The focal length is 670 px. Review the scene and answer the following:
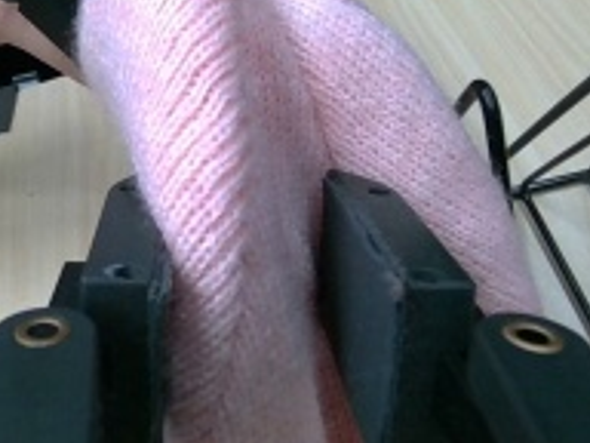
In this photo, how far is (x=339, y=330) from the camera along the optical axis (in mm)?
98

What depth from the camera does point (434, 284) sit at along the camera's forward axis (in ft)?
0.258

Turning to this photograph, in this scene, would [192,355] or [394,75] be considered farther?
[394,75]

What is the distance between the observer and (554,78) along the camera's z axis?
14.65 inches

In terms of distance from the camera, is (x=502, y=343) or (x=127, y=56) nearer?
(x=502, y=343)

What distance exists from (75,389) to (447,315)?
0.136ft

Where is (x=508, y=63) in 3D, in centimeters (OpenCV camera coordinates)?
(11.4, -8.7, 38.3)

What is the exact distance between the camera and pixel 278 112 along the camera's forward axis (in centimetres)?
10.2

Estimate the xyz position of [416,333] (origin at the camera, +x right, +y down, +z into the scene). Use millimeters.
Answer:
(13, 12, 79)

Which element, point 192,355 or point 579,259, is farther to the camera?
point 579,259

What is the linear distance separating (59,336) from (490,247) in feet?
0.236

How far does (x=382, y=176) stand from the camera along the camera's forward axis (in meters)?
0.117

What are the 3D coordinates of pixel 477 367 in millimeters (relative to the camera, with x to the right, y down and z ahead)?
(18, 15, 74)

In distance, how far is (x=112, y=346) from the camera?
7.5 centimetres

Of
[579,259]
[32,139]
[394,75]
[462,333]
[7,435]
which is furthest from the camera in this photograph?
[32,139]

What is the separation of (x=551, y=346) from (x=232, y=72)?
0.159 ft

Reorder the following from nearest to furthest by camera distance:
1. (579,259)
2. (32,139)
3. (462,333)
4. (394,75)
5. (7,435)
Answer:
(7,435), (462,333), (394,75), (579,259), (32,139)

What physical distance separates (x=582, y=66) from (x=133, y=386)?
0.356m

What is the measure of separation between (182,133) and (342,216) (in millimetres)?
26

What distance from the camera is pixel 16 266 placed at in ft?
1.156

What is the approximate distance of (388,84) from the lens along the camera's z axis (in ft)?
0.382

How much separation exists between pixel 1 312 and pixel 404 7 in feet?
0.979

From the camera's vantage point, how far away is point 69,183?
15.01 inches
